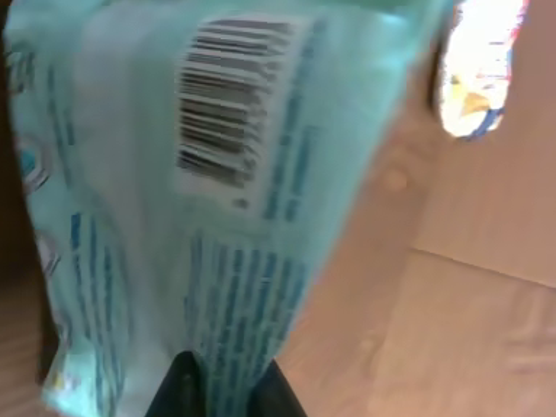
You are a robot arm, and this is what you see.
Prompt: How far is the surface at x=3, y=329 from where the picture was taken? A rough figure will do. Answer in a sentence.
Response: The camera is separated from the surface at x=3, y=329 by 11 cm.

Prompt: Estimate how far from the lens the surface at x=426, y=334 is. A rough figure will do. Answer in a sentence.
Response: The distance between the lens and the surface at x=426, y=334 is 66 cm.

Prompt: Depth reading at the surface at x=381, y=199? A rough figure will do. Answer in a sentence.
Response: From the viewpoint of this photo, the surface at x=381, y=199 is 42 cm away.

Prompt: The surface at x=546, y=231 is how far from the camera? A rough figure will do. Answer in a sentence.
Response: From the viewpoint of this photo, the surface at x=546, y=231 is 61 cm away.

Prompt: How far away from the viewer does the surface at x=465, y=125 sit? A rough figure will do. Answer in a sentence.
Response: The depth at the surface at x=465, y=125 is 52 cm.

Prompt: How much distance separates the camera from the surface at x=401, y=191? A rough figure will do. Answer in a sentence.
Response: The depth at the surface at x=401, y=191 is 49 cm.

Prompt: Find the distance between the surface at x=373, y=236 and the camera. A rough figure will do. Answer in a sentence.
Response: The distance from the camera to the surface at x=373, y=236 is 44 cm.

